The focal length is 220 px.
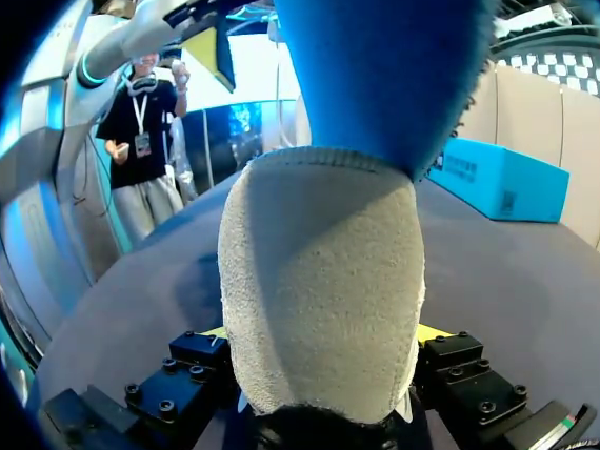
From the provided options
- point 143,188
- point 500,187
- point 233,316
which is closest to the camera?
point 233,316

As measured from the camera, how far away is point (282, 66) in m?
1.467

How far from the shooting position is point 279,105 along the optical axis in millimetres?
1636

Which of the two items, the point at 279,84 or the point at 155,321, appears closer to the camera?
the point at 155,321

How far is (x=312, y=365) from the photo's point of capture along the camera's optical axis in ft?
0.167

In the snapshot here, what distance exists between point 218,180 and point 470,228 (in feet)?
6.636

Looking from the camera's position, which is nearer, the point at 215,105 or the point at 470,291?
the point at 470,291

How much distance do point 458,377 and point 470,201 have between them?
0.460m

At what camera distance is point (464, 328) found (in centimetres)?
12.5

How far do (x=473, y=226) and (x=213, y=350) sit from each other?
0.385 metres

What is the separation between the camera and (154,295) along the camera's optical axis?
7.66 inches

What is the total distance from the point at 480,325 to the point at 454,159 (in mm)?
446

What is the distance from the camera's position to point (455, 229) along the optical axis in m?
0.277

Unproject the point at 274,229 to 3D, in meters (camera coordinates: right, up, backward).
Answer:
(-0.007, -0.001, -0.058)

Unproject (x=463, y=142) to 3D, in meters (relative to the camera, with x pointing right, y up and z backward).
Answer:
(0.358, 0.197, -0.373)

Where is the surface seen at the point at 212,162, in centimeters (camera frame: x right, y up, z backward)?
(-78.3, 55.6, -180.1)

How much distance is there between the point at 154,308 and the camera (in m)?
0.177

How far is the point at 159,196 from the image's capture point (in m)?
1.064

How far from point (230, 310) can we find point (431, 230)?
30.3 cm

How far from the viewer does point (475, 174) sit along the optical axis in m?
0.343

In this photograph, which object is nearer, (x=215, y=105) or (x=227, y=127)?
(x=215, y=105)

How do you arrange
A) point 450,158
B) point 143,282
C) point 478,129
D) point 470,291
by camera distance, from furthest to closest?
point 478,129 > point 450,158 > point 143,282 > point 470,291

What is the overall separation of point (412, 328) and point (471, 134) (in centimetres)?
215.5
